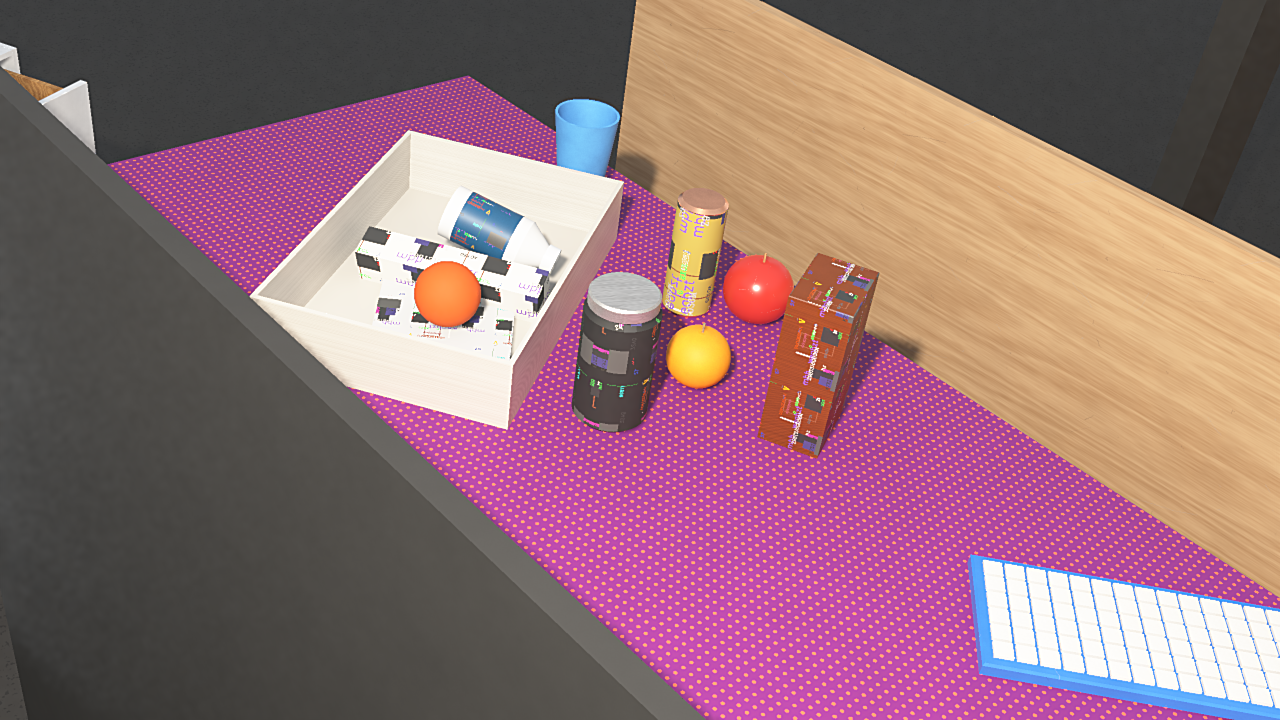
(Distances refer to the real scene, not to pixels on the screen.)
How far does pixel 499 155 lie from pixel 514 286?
230 mm

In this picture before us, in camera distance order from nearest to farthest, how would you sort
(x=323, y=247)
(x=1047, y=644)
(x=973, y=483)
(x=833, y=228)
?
1. (x=1047, y=644)
2. (x=973, y=483)
3. (x=323, y=247)
4. (x=833, y=228)

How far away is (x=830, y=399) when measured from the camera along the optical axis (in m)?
1.26

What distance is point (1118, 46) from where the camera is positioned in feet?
15.49

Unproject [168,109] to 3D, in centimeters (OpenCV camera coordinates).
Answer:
(-121.3, -64.4, 352.0)

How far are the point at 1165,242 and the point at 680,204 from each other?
0.57 meters

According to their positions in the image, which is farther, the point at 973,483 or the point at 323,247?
the point at 323,247

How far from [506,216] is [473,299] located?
13.4 centimetres

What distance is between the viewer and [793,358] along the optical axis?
125.6 cm

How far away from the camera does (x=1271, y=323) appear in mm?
1486

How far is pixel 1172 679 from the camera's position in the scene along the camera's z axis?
3.626 feet

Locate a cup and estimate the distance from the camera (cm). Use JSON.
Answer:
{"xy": [585, 135], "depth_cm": 158.6}

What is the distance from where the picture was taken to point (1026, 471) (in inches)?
52.33

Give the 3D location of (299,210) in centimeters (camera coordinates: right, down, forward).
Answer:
(-38.6, -17.0, 155.2)

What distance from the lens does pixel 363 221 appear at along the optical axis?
4.919 ft

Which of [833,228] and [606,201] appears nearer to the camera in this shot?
[606,201]

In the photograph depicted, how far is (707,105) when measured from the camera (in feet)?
6.63

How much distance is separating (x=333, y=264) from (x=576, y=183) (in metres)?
0.29
